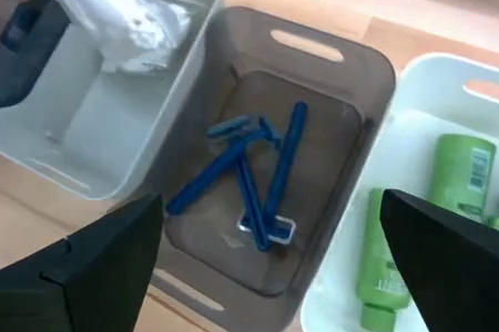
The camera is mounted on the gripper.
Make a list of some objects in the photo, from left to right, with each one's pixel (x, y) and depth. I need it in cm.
- dark blue plastic item: [183, 199], 30.2 cm
- dark blue plastic item: [247, 187], 28.8 cm
- dark blue plastic item: [276, 190], 28.5 cm
- green bottle: [461, 170], 25.0 cm

